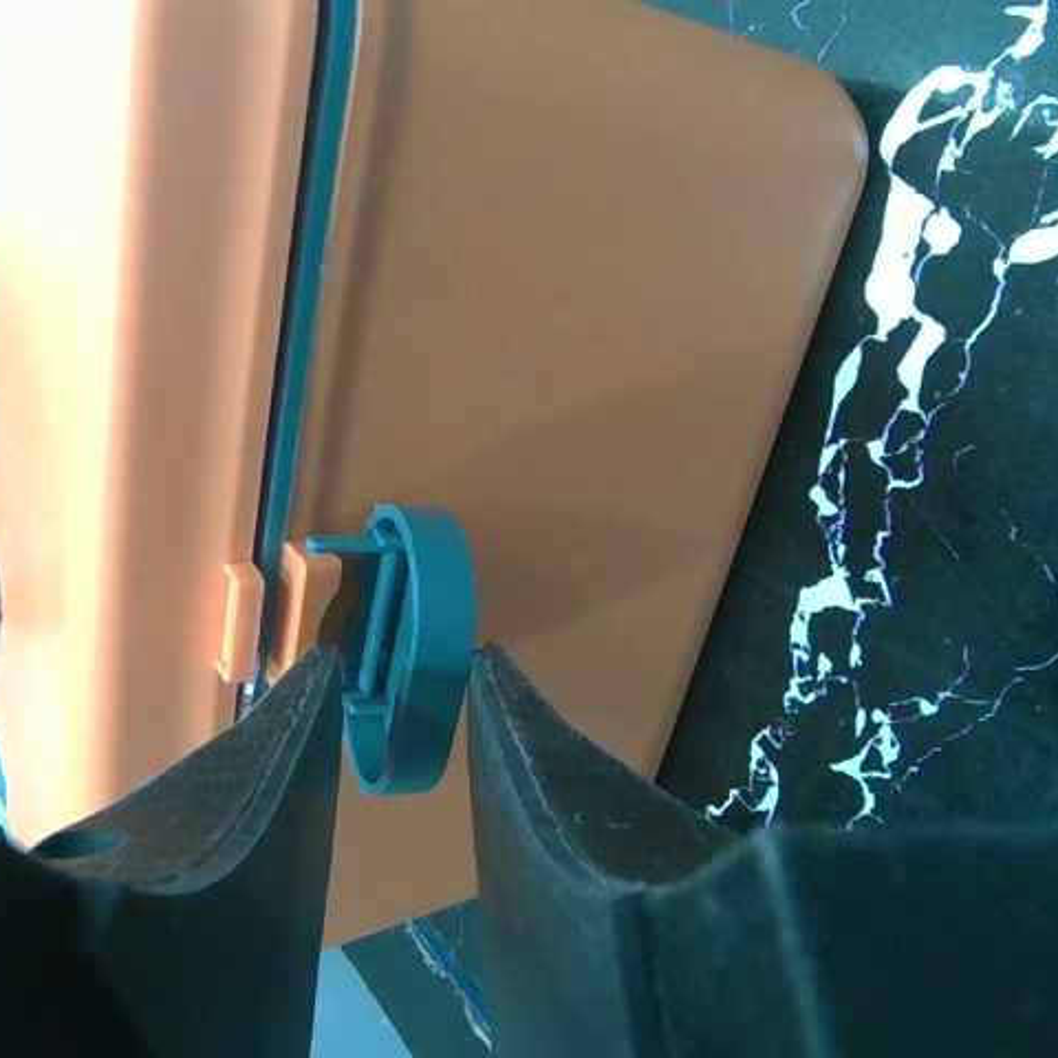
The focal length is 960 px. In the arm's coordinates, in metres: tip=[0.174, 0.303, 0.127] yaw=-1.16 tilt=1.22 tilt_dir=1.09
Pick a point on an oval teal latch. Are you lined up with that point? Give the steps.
Oval teal latch: at (408, 644)
Spot straight below the gripper: (401, 661)
Error right in the picture ≈ 0.006 m
Error up in the picture ≈ 0.004 m
Picture right, in the arm's axes = (cos(yaw), sin(yaw)) = (cos(-1.16), sin(-1.16)) = (0.399, -0.917)
Picture up, in the arm's axes = (-sin(yaw), cos(yaw)) = (0.917, 0.399)
Move = error right * picture right + error up * picture up = 0.006 * (0.399, -0.917) + 0.004 * (0.917, 0.399) = (0.006, -0.004) m
New position = tip + move = (0.174, 0.303) + (0.006, -0.004) = (0.180, 0.299) m
Distance to move = sqrt(0.006^2 + (-0.004)^2) = 0.007 m
Lined up (within 0.02 m)? 0.007 < 0.02, so yes
